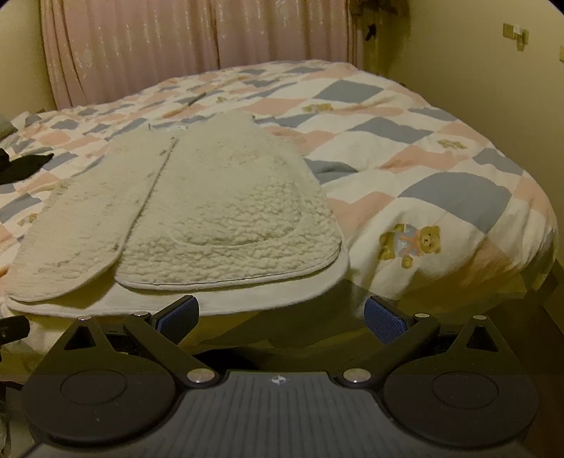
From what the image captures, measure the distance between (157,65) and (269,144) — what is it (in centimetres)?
185.6

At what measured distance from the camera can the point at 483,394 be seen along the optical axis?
0.038m

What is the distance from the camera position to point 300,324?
26.0 centimetres

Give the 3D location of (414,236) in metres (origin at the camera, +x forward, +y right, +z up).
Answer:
(0.264, 0.147, 0.003)

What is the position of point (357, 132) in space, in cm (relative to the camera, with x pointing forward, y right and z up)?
(47.9, 15.2, 21.3)

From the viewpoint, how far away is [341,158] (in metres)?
0.422

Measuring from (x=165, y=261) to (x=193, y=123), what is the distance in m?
0.479

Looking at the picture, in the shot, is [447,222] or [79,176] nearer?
[447,222]

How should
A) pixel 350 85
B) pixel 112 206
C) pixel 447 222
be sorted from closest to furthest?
pixel 447 222
pixel 112 206
pixel 350 85

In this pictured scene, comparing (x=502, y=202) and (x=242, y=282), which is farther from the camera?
(x=502, y=202)

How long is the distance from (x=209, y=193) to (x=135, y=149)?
331 millimetres

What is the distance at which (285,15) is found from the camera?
4.713ft

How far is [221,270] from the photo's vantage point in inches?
9.33

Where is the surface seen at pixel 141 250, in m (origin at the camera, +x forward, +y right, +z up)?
(0.242, -0.142, -0.012)

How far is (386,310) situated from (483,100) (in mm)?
1738

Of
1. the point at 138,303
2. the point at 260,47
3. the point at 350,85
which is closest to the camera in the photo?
the point at 138,303

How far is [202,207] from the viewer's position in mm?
281

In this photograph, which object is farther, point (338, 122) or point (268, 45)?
point (268, 45)

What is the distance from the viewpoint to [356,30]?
1544mm

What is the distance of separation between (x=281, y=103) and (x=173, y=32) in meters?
1.550

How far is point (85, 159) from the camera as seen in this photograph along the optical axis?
0.590 metres

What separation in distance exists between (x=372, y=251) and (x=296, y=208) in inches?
3.64

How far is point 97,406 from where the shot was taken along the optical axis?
0.123 feet
